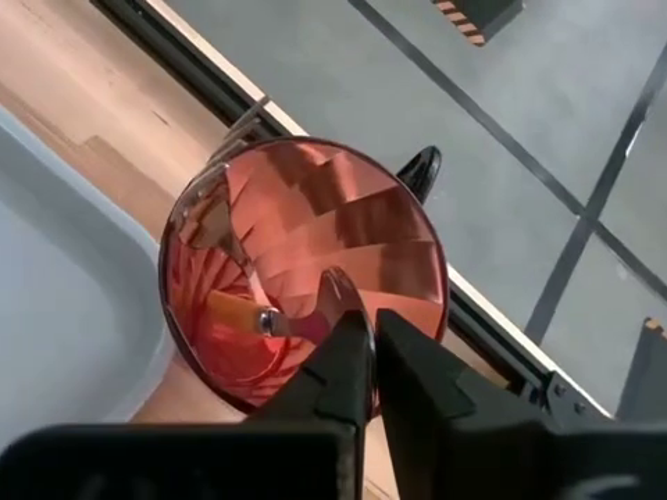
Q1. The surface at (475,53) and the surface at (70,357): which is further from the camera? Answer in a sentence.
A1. It would be the surface at (475,53).

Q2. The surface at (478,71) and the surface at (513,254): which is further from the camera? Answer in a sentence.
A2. It would be the surface at (478,71).

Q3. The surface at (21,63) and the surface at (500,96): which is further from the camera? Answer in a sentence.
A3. It would be the surface at (500,96).

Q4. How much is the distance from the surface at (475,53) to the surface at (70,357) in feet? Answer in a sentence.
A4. They're about 6.4 ft apart.

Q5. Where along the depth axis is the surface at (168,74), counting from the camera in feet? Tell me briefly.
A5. Estimated at 1.0 ft.

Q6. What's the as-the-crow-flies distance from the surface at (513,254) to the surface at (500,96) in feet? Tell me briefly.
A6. Just about 2.2 ft.

